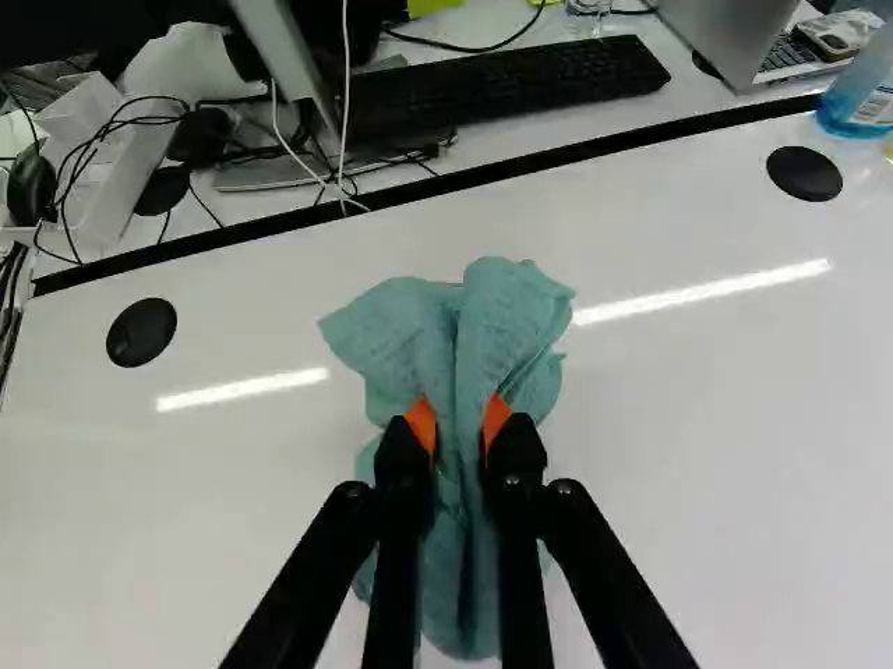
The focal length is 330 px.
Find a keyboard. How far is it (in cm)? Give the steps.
Position in the image: (410, 101)
Edges: (349, 111), (654, 57)
Size in the image = √((654 - 349)² + (111 - 57)²) = 310 px
Real size ≈ 42.2 cm
Depth = focal length × real size / size in the image = 330 × 42.2 / 310 = 44.9 cm
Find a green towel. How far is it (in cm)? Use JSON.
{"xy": [454, 356], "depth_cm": 14.3}
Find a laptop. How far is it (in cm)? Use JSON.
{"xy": [740, 35], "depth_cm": 39.9}
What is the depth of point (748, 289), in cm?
35.1
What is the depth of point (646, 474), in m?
0.30
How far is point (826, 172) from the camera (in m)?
0.39
